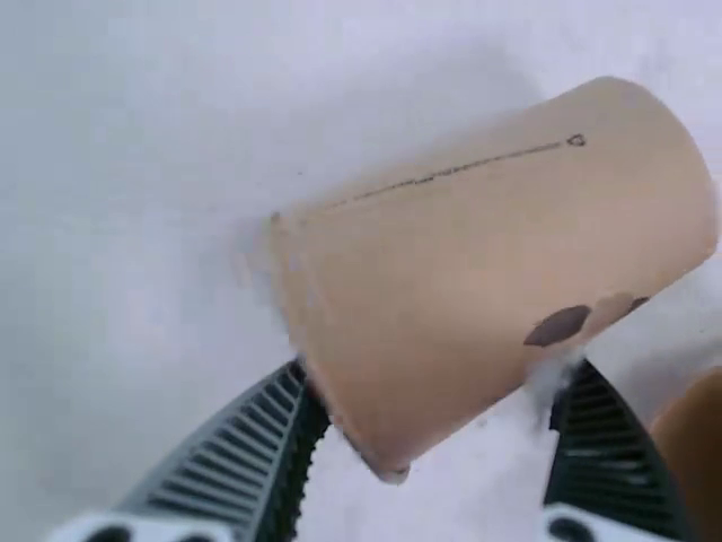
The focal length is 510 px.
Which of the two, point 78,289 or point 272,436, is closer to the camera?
point 272,436

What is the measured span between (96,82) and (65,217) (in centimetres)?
4.4

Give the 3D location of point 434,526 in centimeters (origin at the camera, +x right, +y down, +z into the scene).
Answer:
(2.7, 9.4, 18.9)

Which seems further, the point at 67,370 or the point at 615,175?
the point at 67,370

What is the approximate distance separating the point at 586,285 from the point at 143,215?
134mm

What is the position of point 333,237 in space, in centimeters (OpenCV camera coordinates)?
(-0.6, -0.7, 10.6)

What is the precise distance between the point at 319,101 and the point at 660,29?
100 mm

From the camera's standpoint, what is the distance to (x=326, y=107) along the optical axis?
0.510ft

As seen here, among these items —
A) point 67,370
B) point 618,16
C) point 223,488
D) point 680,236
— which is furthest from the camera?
point 67,370

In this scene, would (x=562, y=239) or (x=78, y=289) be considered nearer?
(x=562, y=239)

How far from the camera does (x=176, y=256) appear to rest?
0.169m

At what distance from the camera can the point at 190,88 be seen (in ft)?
0.513

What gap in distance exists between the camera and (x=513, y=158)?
108 millimetres

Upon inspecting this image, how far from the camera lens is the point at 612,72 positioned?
148mm

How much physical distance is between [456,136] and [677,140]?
62 millimetres

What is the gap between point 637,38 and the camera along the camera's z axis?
0.480 feet

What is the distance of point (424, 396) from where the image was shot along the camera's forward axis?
0.106m

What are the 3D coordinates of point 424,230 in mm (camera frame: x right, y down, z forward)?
(13, -8, 104)

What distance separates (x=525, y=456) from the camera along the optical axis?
7.11 inches

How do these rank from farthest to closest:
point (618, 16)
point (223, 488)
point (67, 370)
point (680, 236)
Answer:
point (67, 370) > point (618, 16) > point (680, 236) > point (223, 488)

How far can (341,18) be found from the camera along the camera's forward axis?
15.0 cm

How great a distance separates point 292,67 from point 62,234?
0.094m

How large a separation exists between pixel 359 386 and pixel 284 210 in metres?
0.077
